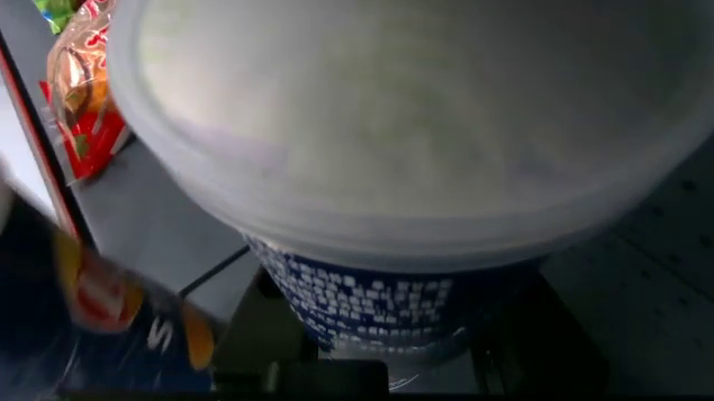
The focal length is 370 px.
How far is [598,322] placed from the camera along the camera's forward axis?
0.255 meters

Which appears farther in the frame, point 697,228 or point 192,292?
point 192,292

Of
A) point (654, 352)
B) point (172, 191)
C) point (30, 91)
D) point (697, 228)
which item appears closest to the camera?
point (697, 228)

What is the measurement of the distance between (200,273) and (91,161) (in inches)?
6.67

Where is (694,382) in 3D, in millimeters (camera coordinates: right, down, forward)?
(212, 114, 234)

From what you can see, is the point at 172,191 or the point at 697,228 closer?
the point at 697,228

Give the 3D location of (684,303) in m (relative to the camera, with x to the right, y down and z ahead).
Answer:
(0.205, 0.065, 0.233)

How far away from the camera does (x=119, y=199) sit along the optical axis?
33.6 cm

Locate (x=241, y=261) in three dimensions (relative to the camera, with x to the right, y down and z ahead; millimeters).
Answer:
(-92, 49, 296)

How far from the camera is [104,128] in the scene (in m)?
0.349

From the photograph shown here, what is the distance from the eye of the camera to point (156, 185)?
34.3cm

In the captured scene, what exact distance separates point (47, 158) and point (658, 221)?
1.675ft

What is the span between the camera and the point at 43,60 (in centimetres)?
46.4

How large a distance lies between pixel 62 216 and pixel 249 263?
7.19 inches

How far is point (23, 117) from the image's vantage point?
0.408 meters

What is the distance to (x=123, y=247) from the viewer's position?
0.308 metres

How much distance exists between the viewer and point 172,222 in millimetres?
319

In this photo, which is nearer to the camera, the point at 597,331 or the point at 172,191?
the point at 597,331

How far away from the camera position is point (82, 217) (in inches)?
12.88

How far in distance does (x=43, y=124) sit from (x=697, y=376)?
0.606 meters

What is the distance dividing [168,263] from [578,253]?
0.319 meters

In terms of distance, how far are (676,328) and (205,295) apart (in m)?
0.328

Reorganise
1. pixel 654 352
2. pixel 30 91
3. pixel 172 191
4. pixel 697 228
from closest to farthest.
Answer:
pixel 697 228, pixel 654 352, pixel 172 191, pixel 30 91
